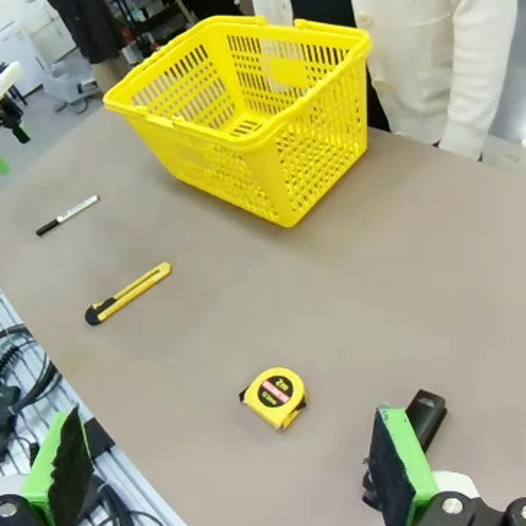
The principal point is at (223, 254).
where is the tape measure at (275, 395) relative to the camera? answer as x, y, z in centimetres, using x right, y down, z forward.

(5.4, 14.7, 53.4)

